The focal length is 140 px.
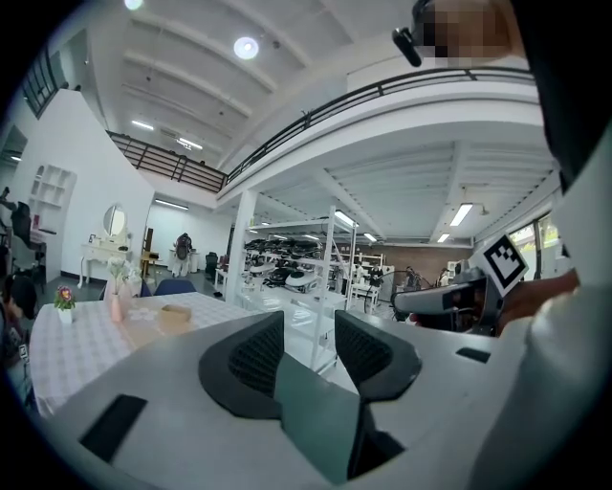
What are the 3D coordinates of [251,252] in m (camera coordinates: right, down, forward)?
(-0.910, 0.132, 2.244)

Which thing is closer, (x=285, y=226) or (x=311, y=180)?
(x=285, y=226)

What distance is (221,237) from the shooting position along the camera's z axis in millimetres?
5308

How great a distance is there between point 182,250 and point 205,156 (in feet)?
17.82

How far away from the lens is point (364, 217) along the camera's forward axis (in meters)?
3.67

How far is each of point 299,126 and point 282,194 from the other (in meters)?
1.56

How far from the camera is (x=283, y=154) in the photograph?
1.97 meters

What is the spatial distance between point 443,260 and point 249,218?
6561 millimetres

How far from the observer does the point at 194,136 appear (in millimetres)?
4770

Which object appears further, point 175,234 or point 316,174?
point 175,234

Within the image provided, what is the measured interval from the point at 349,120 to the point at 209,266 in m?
5.67

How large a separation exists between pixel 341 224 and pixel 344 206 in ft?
7.00

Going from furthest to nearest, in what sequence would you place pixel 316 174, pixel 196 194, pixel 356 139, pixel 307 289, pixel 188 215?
pixel 188 215 > pixel 196 194 > pixel 316 174 > pixel 307 289 > pixel 356 139

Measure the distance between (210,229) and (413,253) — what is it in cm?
799.5

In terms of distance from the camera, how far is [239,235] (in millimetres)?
2574

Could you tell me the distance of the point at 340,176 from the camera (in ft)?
7.58

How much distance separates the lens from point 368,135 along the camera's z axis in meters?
1.18

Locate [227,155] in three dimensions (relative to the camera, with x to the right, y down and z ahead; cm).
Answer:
(-356.1, -389.0, 527.8)

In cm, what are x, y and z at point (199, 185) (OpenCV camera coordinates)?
(-346.5, -187.6, 378.0)

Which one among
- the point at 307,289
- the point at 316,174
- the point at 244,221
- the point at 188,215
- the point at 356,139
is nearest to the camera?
the point at 356,139

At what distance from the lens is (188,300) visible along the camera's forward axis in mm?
819

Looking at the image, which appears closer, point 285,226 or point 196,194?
point 285,226

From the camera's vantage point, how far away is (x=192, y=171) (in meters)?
3.56
